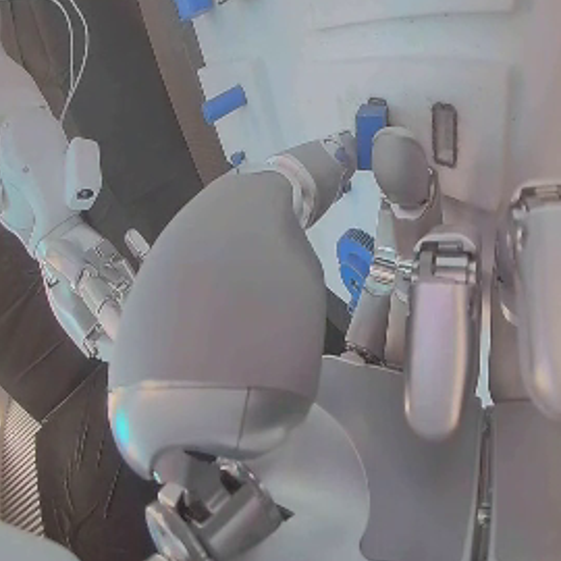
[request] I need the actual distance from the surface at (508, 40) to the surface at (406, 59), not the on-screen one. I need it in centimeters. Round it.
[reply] 4 centimeters
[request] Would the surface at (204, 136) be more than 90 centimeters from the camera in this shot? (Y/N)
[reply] N
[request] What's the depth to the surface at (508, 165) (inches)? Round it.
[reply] 3 inches
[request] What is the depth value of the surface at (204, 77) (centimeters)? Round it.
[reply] 28 centimeters
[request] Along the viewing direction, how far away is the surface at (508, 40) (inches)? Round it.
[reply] 2 inches
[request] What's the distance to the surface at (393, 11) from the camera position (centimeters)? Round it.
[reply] 8 centimeters
